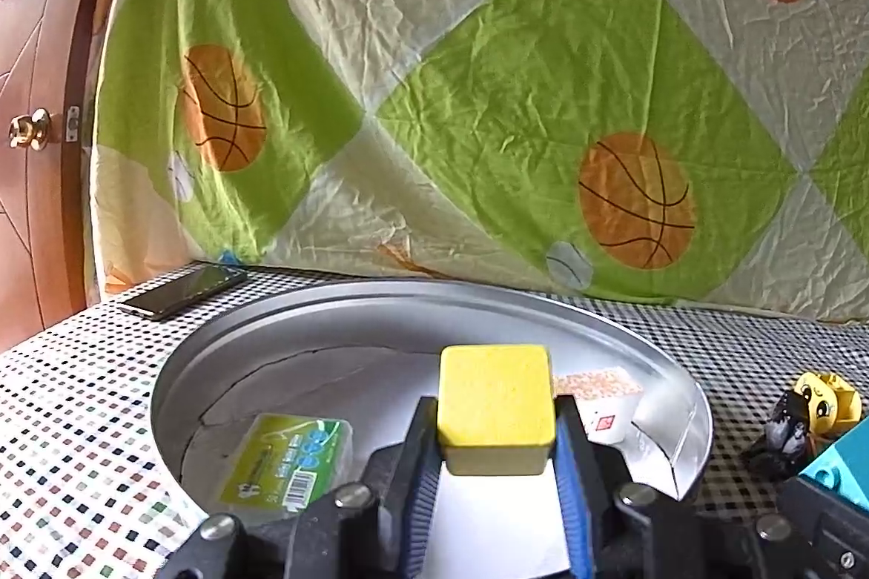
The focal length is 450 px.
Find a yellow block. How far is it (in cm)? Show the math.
Position in the image: (494, 388)
Edges: (496, 345), (496, 475)
Apparent size = 475 - 345 = 130 px
Actual size ~ 3.5 cm
Distance from the camera = focal length * actual size / apparent size = 450 * 3.5 / 130 = 12.1 cm
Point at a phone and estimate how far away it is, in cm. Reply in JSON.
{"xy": [176, 294], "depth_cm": 40.0}
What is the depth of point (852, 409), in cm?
26.8
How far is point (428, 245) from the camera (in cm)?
53.9
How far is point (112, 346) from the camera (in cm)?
28.4
